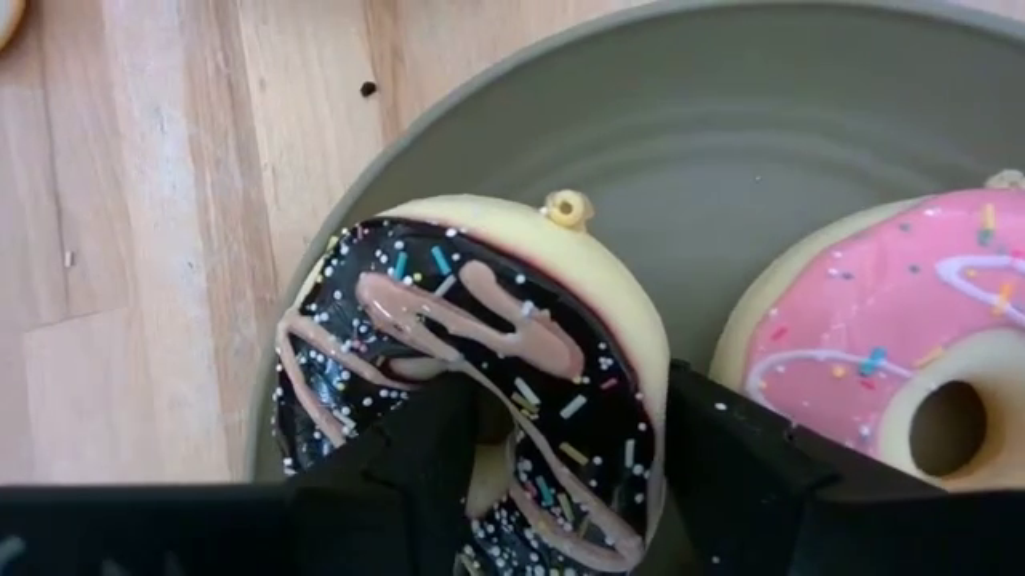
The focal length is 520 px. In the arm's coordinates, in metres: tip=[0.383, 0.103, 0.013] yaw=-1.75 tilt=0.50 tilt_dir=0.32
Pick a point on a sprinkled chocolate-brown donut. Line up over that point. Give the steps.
Sprinkled chocolate-brown donut: at (479, 346)
Where the gripper would land: (565, 378)
Offset right in the picture ≈ -0.008 m
Offset up in the picture ≈ 0.008 m
Picture right, in the arm's axes = (cos(yaw), sin(yaw)) = (cos(-1.75), sin(-1.75)) = (-0.178, -0.984)
Picture up, in the arm's axes = (-sin(yaw), cos(yaw)) = (0.984, -0.178)
Move = offset right * picture right + offset up * picture up = -0.008 * (-0.178, -0.984) + 0.008 * (0.984, -0.178) = (0.009, 0.006) m
New position = tip + move = (0.383, 0.103) + (0.009, 0.006) = (0.392, 0.109) m
Length of the move = sqrt(0.009^2 + 0.006^2) = 0.011 m
Lined up before moving (within 0.02 m)? 0.011 < 0.02, so yes
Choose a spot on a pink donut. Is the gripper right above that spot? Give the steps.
Pink donut: at (897, 346)
Where the gripper would land: (565, 378)
Offset right in the picture ≈ 0.056 m
Offset up in the picture ≈ 0.007 m
Picture right, in the arm's axes = (cos(yaw), sin(yaw)) = (cos(-1.75), sin(-1.75)) = (-0.178, -0.984)
Picture up, in the arm's axes = (-sin(yaw), cos(yaw)) = (0.984, -0.178)
Move = offset right * picture right + offset up * picture up = 0.056 * (-0.178, -0.984) + 0.007 * (0.984, -0.178) = (-0.003, -0.056) m
New position = tip + move = (0.383, 0.103) + (-0.003, -0.056) = (0.380, 0.047) m
Length of the move = sqrt((-0.003)^2 + (-0.056)^2) = 0.056 m
Lined up (within 0.02 m)? 0.056 >= 0.02, so no
